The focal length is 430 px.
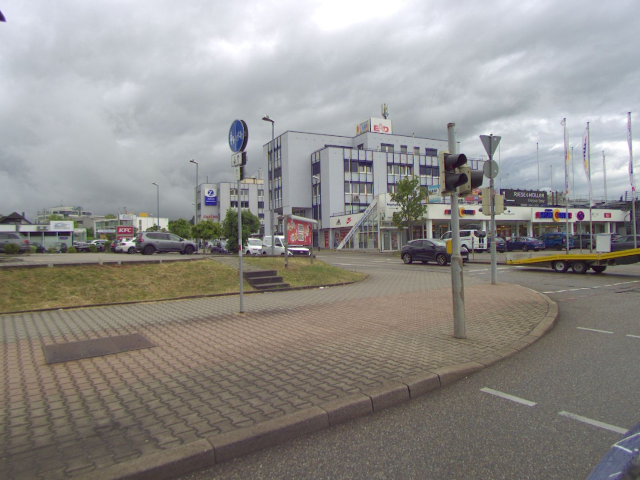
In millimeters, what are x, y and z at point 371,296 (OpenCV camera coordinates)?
(1190, 1251, 10133)

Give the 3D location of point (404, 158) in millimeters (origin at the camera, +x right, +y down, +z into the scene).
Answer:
(12609, -11755, 65421)

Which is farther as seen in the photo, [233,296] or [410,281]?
[410,281]

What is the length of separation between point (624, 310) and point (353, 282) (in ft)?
21.1

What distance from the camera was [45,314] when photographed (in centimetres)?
733

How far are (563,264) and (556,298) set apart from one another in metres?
10.8

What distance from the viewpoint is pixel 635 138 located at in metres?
32.0

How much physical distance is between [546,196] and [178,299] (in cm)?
5112

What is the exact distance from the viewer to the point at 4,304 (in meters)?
7.91

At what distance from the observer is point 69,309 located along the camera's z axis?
25.5ft

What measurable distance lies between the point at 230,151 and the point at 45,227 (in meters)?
63.3

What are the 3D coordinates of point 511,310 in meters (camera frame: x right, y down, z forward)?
(3.55, 1.26, 8.33)

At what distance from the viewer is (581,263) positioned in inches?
745

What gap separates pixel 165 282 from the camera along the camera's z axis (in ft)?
33.0

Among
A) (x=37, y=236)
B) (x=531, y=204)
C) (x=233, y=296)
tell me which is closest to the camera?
(x=233, y=296)

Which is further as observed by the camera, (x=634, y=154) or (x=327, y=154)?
(x=327, y=154)

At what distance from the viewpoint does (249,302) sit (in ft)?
29.1

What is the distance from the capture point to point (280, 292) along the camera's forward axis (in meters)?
10.5

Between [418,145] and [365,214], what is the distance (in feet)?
88.5

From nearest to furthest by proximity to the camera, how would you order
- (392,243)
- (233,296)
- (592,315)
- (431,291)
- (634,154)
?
(592,315)
(233,296)
(431,291)
(634,154)
(392,243)

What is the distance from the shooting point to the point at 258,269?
11.6 m

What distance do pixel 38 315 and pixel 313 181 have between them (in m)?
56.8

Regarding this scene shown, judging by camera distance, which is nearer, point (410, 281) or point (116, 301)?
point (116, 301)
